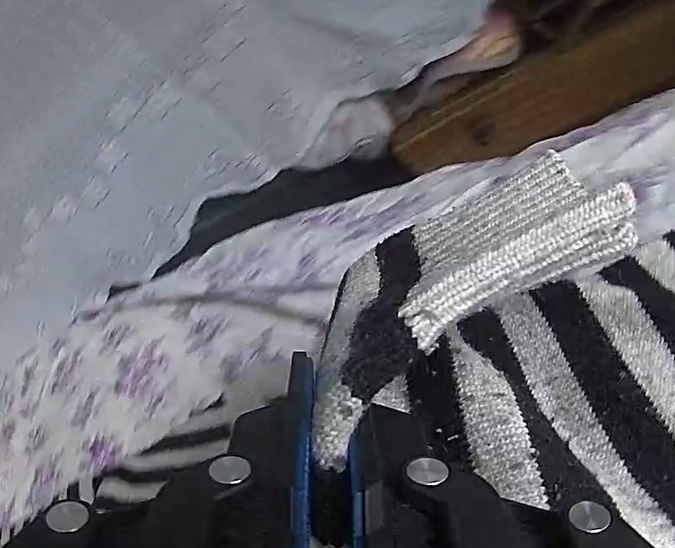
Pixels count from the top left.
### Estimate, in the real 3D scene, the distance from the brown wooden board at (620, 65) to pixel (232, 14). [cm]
40.7cm.

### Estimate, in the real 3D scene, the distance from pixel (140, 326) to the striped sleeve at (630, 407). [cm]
50.2cm.

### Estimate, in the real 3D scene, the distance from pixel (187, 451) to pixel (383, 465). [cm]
31.1cm.

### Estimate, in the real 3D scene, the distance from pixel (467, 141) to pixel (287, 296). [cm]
25.2cm.

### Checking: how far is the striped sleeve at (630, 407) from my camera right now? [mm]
134mm.

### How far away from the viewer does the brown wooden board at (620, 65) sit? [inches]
17.4in.

